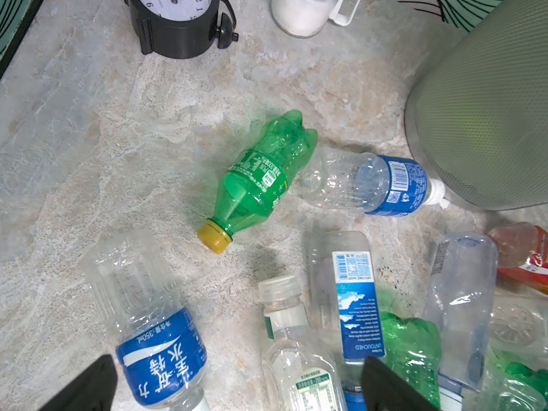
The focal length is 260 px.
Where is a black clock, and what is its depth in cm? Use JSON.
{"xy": [173, 13], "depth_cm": 28.4}
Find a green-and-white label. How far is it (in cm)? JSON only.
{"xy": [315, 389], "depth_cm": 21.0}
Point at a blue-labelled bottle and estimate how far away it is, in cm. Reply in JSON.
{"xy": [161, 350], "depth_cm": 19.1}
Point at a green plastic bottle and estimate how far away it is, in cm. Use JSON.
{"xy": [411, 337], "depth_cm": 24.4}
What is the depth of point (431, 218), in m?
0.343
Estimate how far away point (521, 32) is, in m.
0.245
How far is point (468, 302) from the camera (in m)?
0.268
